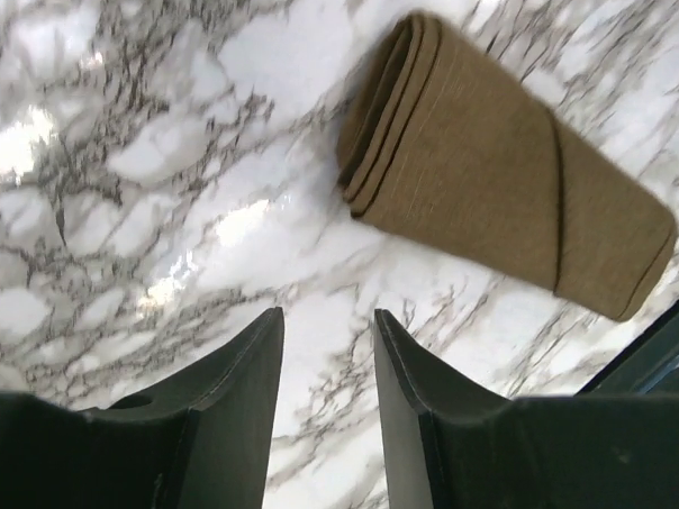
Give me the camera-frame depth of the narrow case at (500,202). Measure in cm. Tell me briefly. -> 22.0 centimetres.
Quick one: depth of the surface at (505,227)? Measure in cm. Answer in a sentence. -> It's roughly 22.8 centimetres from the lens.
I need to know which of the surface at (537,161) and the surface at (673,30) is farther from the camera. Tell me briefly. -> The surface at (673,30).
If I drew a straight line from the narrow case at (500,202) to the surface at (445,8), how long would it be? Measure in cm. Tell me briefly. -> Best guess: 9.4 centimetres.
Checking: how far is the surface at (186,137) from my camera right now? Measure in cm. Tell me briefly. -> 17.9 centimetres or so.
